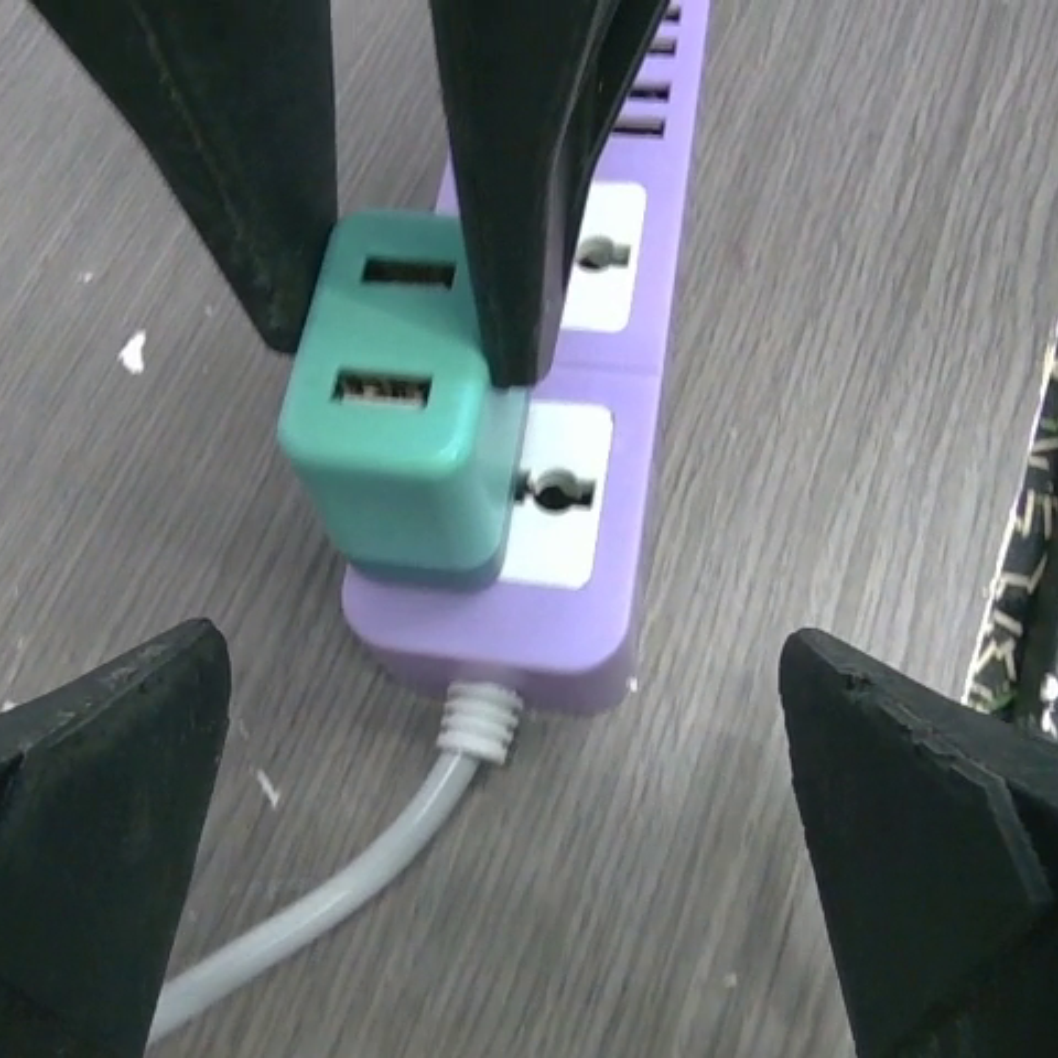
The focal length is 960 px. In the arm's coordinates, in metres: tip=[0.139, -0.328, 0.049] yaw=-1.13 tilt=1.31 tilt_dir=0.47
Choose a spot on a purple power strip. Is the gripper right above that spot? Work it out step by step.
Purple power strip: pixel (530, 638)
Spot straight below the gripper: (508, 660)
Gap right in the image ≈ 0.004 m
Gap up in the image ≈ 0.003 m
Image right, in the arm's axes = (cos(yaw), sin(yaw)) = (cos(-1.13), sin(-1.13)) = (0.427, -0.904)
Image up, in the arm's axes = (-sin(yaw), cos(yaw)) = (0.904, 0.427)
Move = gap right * image right + gap up * image up = 0.004 * (0.427, -0.904) + 0.003 * (0.904, 0.427) = (0.004, -0.002) m
Target = tip + move = (0.139, -0.328) + (0.004, -0.002) = (0.143, -0.330) m
Length of the move = sqrt(0.004^2 + (-0.002)^2) = 0.004 m
Lined up (within 0.02 m)? 0.004 < 0.02, so yes
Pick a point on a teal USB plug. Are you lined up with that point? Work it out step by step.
Teal USB plug: pixel (400, 430)
Spot straight below the gripper: (508, 660)
Gap right in the image ≈ -0.007 m
Gap up in the image ≈ 0.015 m
Image right, in the arm's axes = (cos(yaw), sin(yaw)) = (cos(-1.13), sin(-1.13)) = (0.427, -0.904)
Image up, in the arm's axes = (-sin(yaw), cos(yaw)) = (0.904, 0.427)
Move = gap right * image right + gap up * image up = -0.007 * (0.427, -0.904) + 0.015 * (0.904, 0.427) = (0.011, 0.013) m
Target = tip + move = (0.139, -0.328) + (0.011, 0.013) = (0.150, -0.315) m
Length of the move = sqrt(0.011^2 + 0.013^2) = 0.017 m
Lined up (within 0.02 m)? 0.017 < 0.02, so yes
